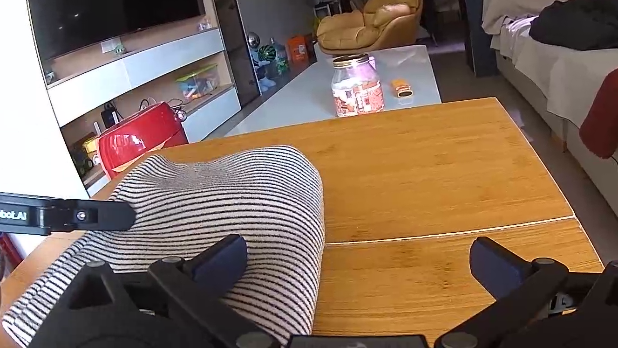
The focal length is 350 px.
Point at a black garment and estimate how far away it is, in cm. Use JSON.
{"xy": [605, 20], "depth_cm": 95.8}
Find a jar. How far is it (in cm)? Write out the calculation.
Position in the image: (356, 86)
Endpoints: (332, 88), (380, 81)
Size in the image = sqrt((380 - 332)^2 + (88 - 81)^2) = 49 px
Physical size ≈ 11.6 cm
Distance = focal length * physical size / size in the image = 350 * 11.6 / 49 = 82.9 cm
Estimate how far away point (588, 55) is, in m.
0.912
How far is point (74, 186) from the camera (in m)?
1.280
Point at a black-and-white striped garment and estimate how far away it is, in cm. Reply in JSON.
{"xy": [263, 195], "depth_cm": 16.9}
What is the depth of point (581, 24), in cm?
103.0
